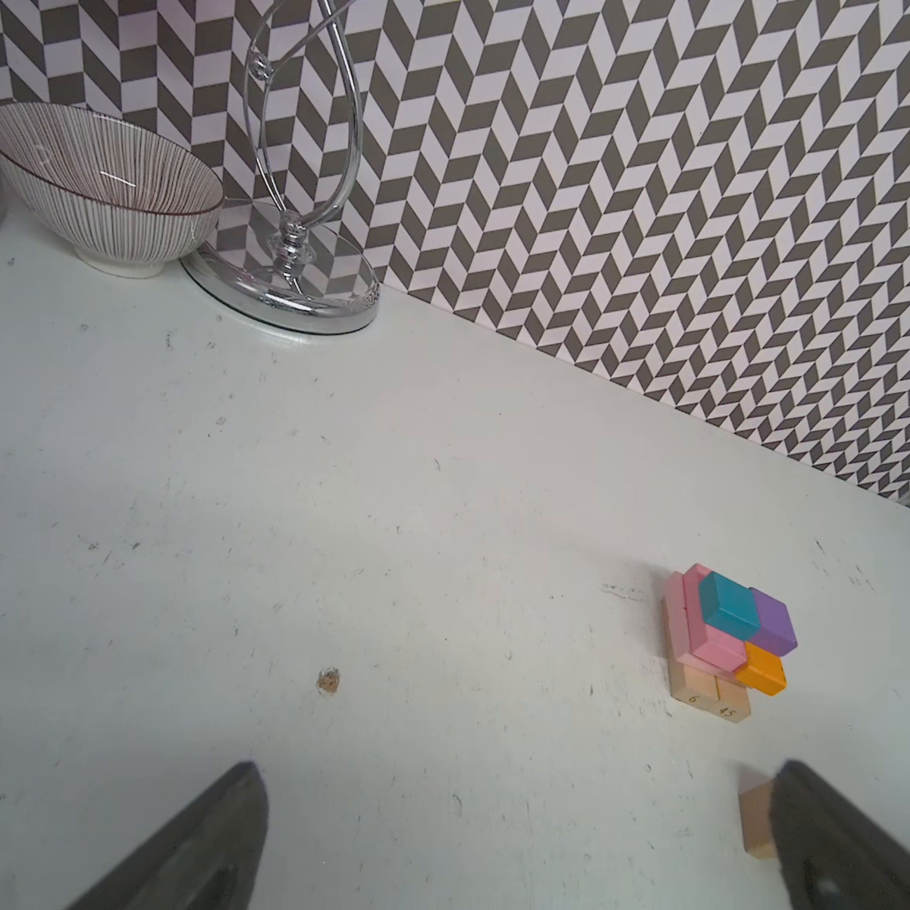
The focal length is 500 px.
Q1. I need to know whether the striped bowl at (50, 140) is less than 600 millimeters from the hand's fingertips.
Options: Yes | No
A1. Yes

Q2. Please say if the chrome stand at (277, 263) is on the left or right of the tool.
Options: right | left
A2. left

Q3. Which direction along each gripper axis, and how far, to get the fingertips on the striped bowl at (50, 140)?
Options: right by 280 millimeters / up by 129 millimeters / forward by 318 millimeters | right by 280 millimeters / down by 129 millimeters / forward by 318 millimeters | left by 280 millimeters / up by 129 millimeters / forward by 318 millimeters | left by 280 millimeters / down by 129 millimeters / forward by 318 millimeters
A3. left by 280 millimeters / up by 129 millimeters / forward by 318 millimeters

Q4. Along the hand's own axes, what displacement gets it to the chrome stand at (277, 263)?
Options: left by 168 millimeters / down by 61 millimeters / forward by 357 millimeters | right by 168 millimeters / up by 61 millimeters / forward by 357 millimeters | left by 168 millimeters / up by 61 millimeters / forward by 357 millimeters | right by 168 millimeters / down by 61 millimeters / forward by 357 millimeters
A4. left by 168 millimeters / up by 61 millimeters / forward by 357 millimeters

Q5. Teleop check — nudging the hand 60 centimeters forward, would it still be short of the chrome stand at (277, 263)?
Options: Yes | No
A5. No

